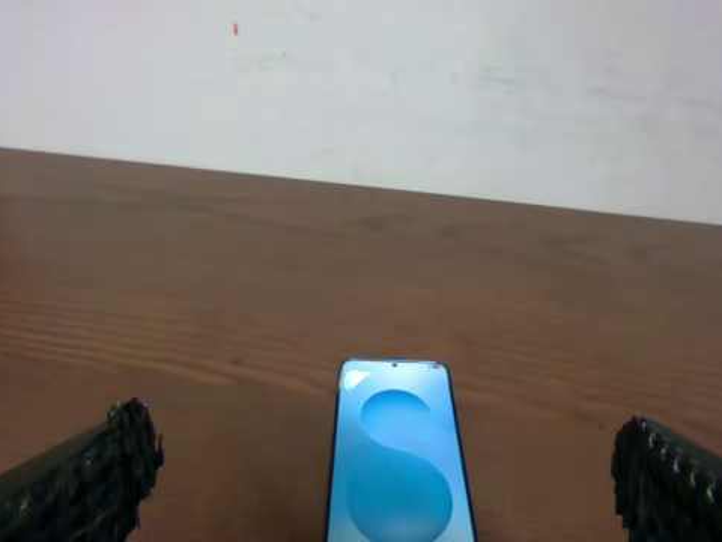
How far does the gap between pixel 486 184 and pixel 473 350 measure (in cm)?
29.5

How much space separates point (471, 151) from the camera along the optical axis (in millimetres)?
583

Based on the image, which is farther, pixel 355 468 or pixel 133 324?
pixel 133 324

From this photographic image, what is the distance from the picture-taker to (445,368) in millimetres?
337

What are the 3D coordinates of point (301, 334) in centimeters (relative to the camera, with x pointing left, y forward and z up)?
(4.4, 37.4, -4.8)

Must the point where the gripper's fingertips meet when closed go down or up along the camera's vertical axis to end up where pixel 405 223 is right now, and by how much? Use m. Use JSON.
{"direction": "up", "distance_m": 0.086}

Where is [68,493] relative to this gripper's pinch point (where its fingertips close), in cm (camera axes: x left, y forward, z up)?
(4.9, -1.9, 0.0)

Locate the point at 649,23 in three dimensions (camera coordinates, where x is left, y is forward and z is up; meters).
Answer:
(-0.302, 0.493, 0.260)

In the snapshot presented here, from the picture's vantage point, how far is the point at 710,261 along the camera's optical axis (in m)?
0.511

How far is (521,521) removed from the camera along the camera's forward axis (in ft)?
0.837

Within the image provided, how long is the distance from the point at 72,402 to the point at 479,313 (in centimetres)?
29.8

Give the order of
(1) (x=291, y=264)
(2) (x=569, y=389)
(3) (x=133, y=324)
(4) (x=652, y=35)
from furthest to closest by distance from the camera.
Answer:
(4) (x=652, y=35) > (1) (x=291, y=264) > (3) (x=133, y=324) > (2) (x=569, y=389)

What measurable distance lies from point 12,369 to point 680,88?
0.669 metres

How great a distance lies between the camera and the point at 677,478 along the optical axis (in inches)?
2.97

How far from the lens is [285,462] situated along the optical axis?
279 mm

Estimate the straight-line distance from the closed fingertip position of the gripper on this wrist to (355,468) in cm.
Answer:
18.9

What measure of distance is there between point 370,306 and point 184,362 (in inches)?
5.92

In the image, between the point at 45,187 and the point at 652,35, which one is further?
the point at 45,187

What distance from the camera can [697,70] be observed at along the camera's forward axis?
1.671ft

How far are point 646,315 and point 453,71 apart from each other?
325mm

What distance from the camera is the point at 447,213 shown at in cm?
57.2

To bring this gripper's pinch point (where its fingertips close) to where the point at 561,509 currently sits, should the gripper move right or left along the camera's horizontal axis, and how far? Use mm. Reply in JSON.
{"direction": "right", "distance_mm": 107}

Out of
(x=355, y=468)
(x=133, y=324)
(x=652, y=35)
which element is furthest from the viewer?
(x=652, y=35)

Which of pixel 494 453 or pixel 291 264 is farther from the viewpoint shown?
pixel 291 264

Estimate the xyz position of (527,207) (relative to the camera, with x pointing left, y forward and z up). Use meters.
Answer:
(-0.207, 0.599, 0.080)

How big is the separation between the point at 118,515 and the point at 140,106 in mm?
614

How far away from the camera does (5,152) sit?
0.642 metres
